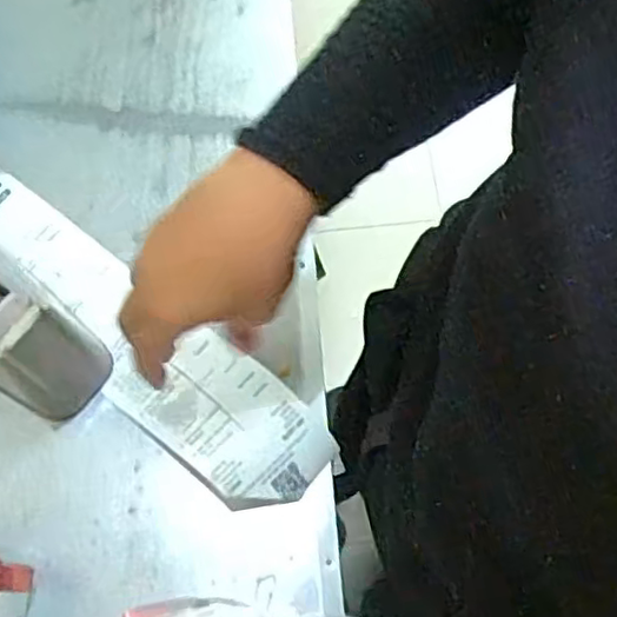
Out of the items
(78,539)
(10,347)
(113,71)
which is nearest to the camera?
(10,347)

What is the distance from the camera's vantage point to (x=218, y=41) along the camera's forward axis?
619mm

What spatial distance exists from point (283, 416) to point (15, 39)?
38.6cm

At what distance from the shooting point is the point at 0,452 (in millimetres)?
494

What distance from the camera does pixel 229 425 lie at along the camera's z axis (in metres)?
0.472

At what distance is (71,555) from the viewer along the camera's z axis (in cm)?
47.0

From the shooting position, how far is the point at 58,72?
60.1cm

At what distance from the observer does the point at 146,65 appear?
60.6 centimetres

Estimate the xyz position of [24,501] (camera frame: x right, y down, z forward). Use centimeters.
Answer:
(-18.2, 12.3, 48.2)

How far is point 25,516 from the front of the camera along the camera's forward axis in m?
0.478

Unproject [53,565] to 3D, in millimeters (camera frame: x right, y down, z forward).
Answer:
(-159, 160, 468)

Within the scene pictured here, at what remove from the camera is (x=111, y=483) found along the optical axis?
48.5 cm

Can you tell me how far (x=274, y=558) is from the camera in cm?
47.4

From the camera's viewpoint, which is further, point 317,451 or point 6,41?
point 6,41

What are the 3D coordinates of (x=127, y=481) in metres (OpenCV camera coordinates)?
(-0.117, 0.111, 0.486)

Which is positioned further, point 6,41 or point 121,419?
point 6,41

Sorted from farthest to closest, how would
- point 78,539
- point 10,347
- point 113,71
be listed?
point 113,71, point 78,539, point 10,347

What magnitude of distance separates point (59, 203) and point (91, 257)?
5.1 centimetres

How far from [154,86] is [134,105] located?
0.075ft

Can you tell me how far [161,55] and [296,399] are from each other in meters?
0.310

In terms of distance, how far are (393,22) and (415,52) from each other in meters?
0.017

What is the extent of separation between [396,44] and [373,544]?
274 mm

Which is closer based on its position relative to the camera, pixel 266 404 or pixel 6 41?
pixel 266 404
